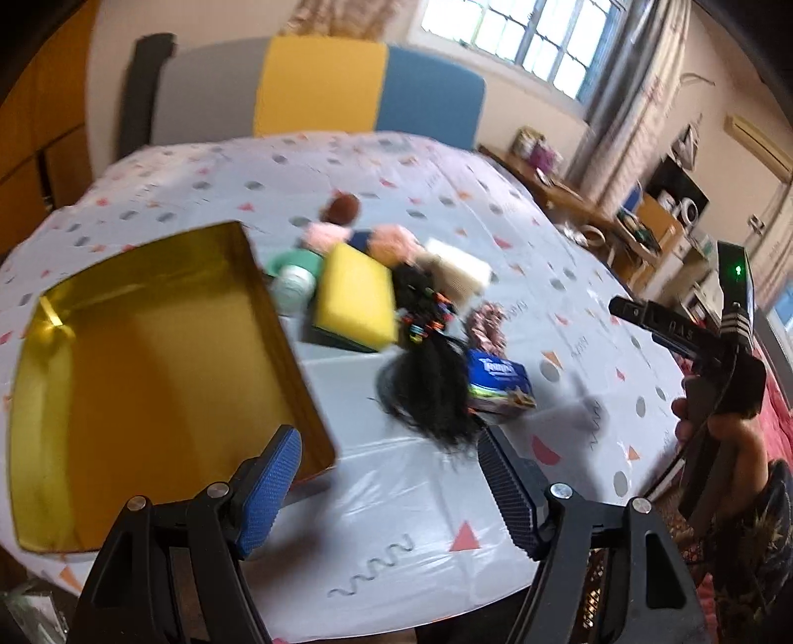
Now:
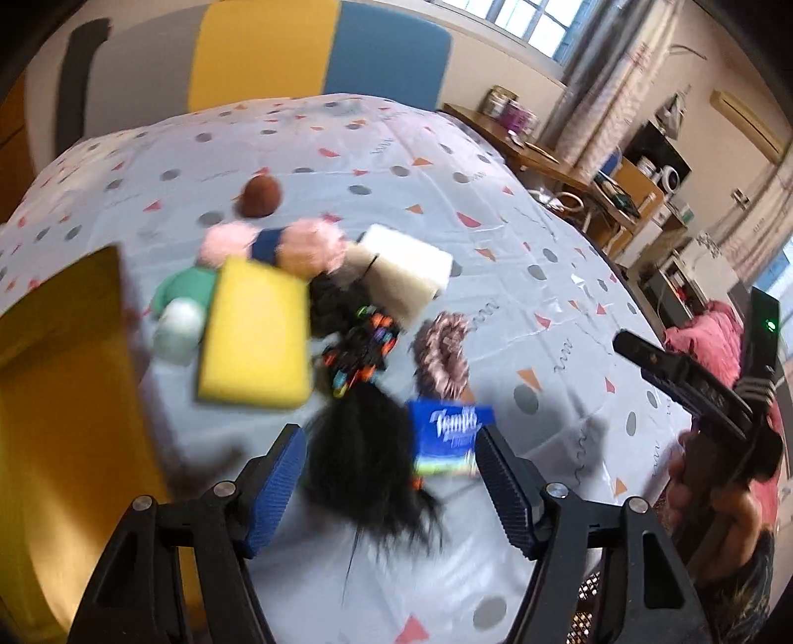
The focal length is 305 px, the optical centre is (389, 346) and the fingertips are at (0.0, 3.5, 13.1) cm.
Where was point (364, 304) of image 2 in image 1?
[430, 287]
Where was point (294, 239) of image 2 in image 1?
[381, 236]
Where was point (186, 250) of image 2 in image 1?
[283, 241]
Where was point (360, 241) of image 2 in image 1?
[424, 246]
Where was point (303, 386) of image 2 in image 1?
[391, 332]
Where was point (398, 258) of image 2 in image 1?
[453, 260]
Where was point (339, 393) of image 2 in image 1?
[417, 338]
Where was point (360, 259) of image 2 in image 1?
[426, 257]
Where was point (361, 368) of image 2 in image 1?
[431, 325]
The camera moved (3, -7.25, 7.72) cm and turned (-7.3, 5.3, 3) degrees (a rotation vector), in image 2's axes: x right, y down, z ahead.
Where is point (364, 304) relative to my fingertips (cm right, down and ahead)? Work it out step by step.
In image 1: (430, 287)
Lens distortion: small
Without the rotation = (430, 287) rotated by (7.3, -5.3, -3) degrees = (398, 245)
Shift in y = 245 - 304 = -59 px
Pixels from centre = 245 - 346 = -101 px
Depth = (focal length × move down - pixels from centre × move ahead) / shift = (305 × (-7.25) - (-101) × 7.72) / (-59) = (-2211.25 - (-779.72)) / (-59) = -1431.53 / (-59) = 24.3 cm
Right of the camera = (x - centre x) × depth / focal length = (364 - 389) × 24.3 / 305 = -2.0 cm
Down from the camera = (y - centre y) × depth / focal length = (304 - 346) × 24.3 / 305 = -3.3 cm
From the fingertips = (right, down, depth) - fingertips = (-2.0, -3.3, 24.3) - (0.0, 3.5, 13.1) = (-2.0, -6.8, 11.2) cm
Between the fingers? no
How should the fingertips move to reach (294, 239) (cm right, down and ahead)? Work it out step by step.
In image 1: (381, 236)
Lens distortion: too large to triangulate
Estimated depth ≈ 21.3 cm
Right of the camera ≈ -7.3 cm
Down from the camera ≈ -8.1 cm
From the fingertips = (right, down, depth) - fingertips = (-7.3, -8.1, 21.3) - (0.0, 3.5, 13.1) = (-7.3, -11.6, 8.2) cm
Between the fingers? no
